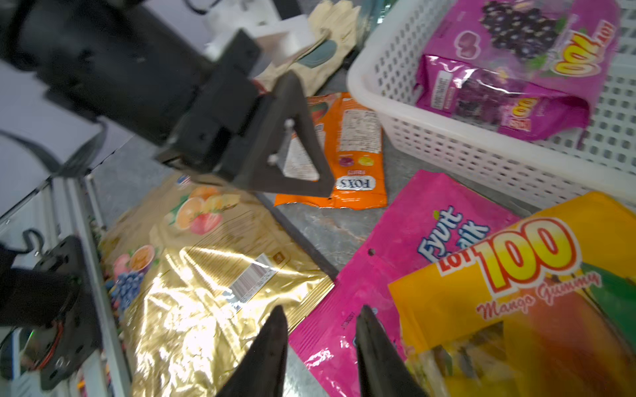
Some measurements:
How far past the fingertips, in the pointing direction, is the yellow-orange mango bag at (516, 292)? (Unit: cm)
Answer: Approximately 2.4 centimeters
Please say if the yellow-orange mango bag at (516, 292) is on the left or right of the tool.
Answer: Right
